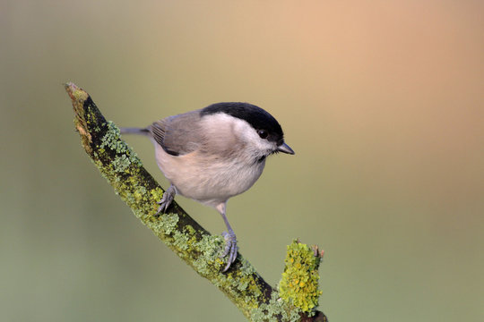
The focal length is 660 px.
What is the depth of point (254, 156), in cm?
31.4
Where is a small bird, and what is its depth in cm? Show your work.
Pixel: (214, 156)
Edge pixels: (166, 177), (279, 125)
Span in the image = sqrt((279 - 166)**2 + (177 - 125)**2) = 124 px
Physical span ~ 5.9 cm
Depth = focal length * physical span / span in the image = 660 * 5.9 / 124 = 31.4 cm
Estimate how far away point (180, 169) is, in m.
0.32
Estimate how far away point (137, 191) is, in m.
0.28
